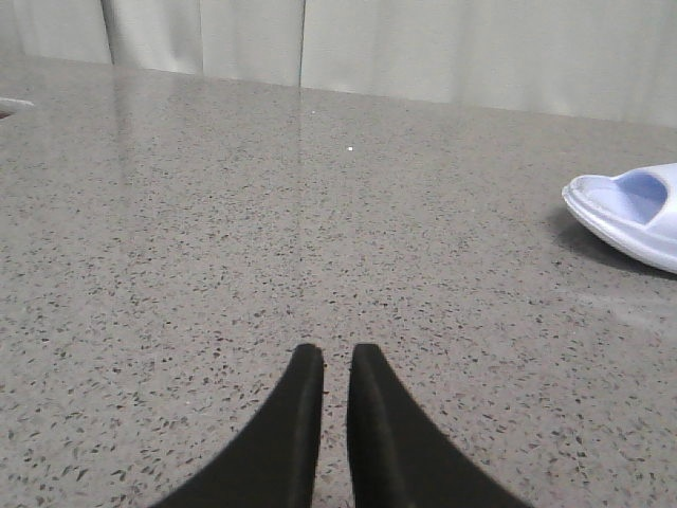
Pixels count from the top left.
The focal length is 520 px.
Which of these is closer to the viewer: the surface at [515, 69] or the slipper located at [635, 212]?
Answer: the slipper located at [635, 212]
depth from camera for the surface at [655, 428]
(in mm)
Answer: 196 mm
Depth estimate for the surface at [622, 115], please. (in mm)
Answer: 576 mm
